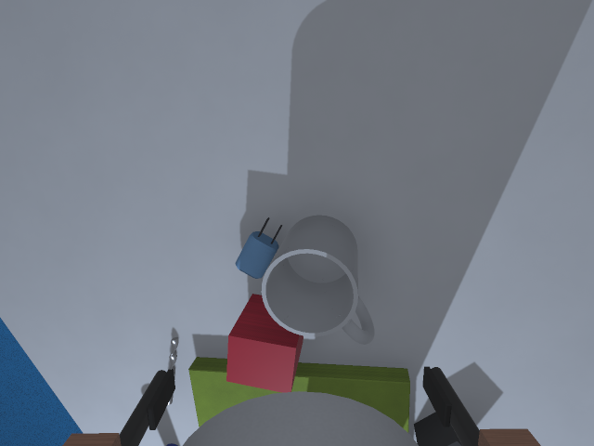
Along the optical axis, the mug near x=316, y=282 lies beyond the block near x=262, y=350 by 4.6 cm.
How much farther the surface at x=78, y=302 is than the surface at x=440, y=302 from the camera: 6.5 cm.
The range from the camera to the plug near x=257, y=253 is 30.0 cm.
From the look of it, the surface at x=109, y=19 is 28.5 cm from the camera.
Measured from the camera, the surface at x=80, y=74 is 30.3 cm away.
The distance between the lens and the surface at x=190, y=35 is 27.9 cm.
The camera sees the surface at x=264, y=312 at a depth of 31.0 cm.
